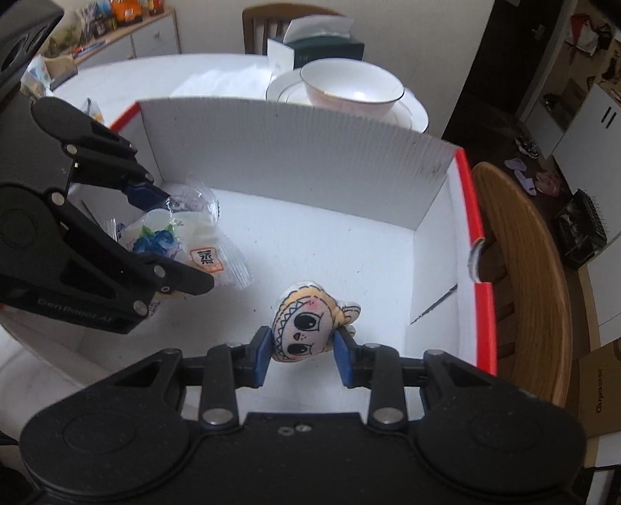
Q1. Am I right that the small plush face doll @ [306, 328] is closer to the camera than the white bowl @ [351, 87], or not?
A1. yep

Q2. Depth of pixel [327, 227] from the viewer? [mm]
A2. Approximately 270 mm.

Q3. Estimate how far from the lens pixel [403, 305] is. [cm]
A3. Depth: 23.7 cm.

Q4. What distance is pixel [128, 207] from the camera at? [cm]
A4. I'd estimate 23.4 cm.

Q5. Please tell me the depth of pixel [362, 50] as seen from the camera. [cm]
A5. I'd estimate 39.7 cm.

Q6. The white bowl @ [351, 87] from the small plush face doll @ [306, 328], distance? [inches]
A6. It comes to 11.6 in.

